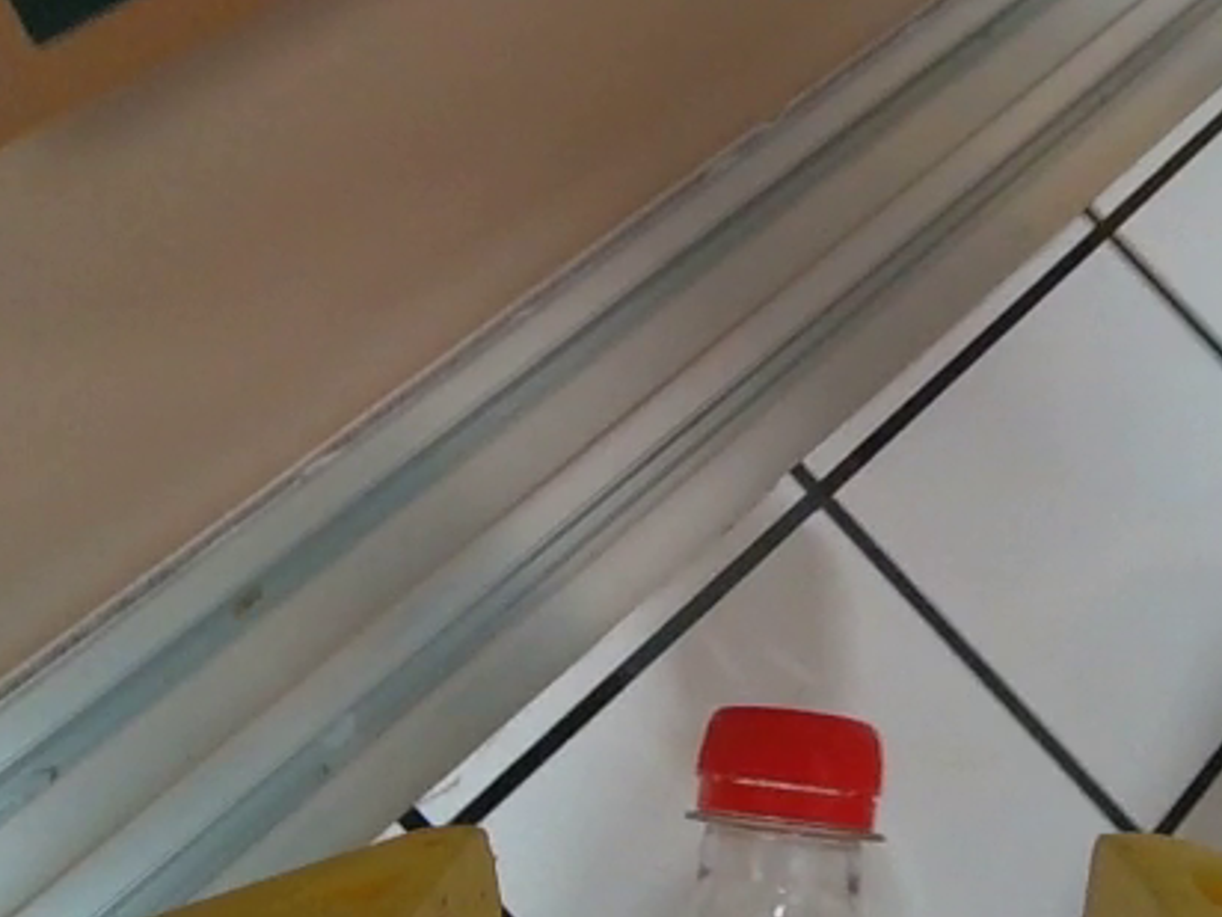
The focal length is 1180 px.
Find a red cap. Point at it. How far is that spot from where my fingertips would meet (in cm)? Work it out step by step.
Where the fingertips would meet: at (792, 888), depth ≈ 9.4 cm
Red cap: at (787, 767), depth ≈ 18.3 cm
Ahead = object depth - fingertip depth = 18.3 - 9.4 = 8.9 cm
Right of the fingertips ≈ 0.1 cm
Down from the fingertips ≈ 1.4 cm
Straight-line distance = √(ahead² + right² + down²) = √(8.9² + 0.1² + 1.4²) = 9.0 cm
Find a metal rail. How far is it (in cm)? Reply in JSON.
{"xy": [576, 514], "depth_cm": 23.3}
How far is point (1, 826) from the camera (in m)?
0.20
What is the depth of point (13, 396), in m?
0.15
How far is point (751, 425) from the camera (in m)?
0.25
